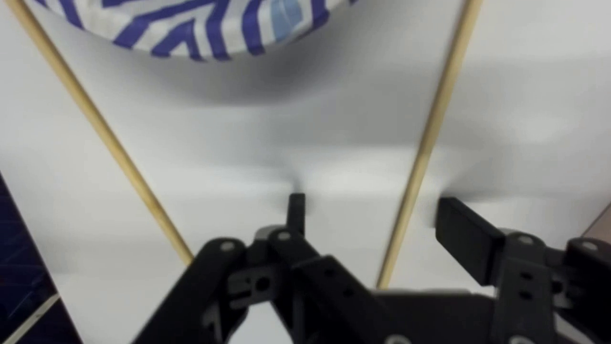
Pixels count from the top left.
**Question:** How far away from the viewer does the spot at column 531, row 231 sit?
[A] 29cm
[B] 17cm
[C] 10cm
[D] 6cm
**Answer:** B

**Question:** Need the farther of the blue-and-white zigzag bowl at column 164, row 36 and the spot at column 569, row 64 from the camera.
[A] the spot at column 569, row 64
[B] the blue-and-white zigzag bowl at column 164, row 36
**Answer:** A

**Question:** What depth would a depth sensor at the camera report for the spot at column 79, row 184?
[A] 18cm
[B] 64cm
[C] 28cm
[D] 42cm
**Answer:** A

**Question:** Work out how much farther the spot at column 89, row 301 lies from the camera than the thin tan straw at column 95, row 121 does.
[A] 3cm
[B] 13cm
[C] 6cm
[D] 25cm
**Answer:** C

